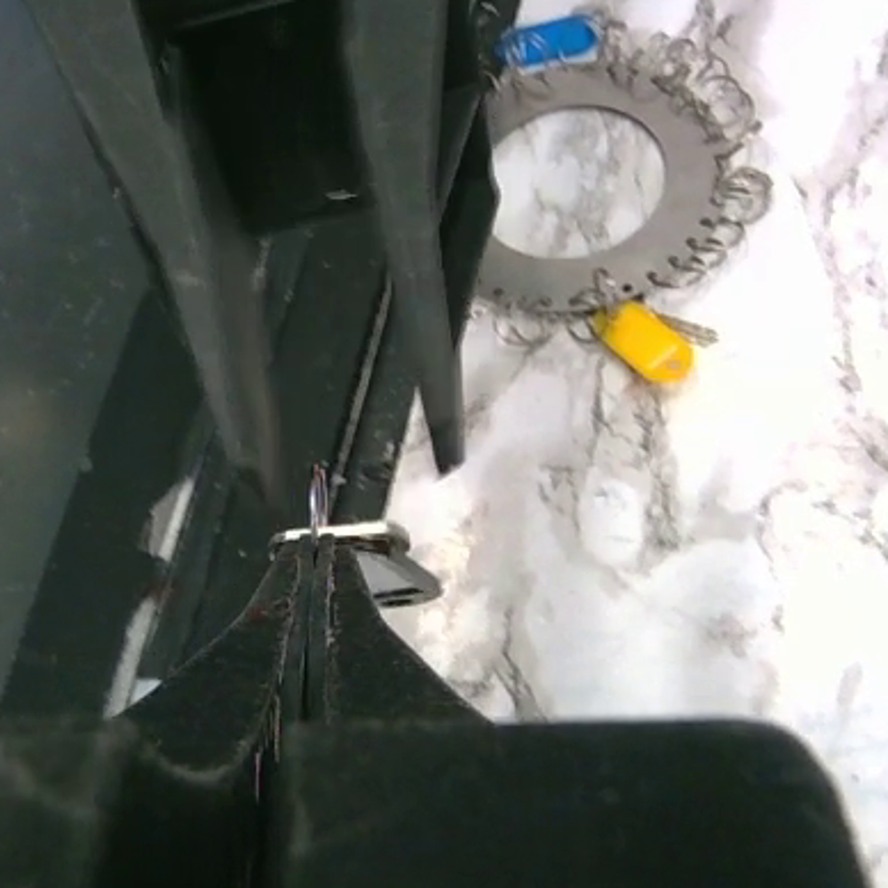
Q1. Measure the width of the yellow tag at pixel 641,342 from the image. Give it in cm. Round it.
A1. 2

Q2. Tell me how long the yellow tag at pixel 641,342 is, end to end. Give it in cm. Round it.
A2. 4

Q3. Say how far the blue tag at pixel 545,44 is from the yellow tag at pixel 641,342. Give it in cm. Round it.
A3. 17

